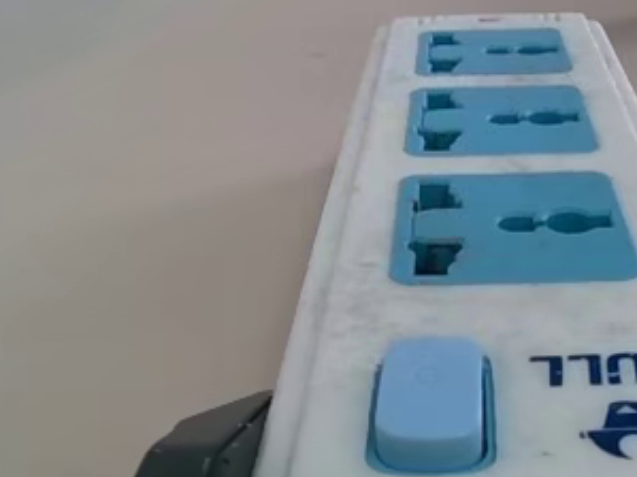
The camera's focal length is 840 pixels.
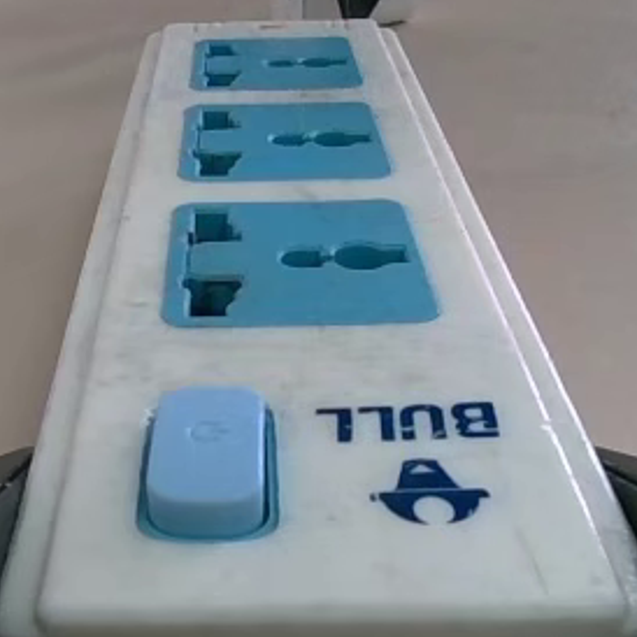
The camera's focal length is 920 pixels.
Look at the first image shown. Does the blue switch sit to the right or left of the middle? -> right
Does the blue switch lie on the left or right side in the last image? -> left
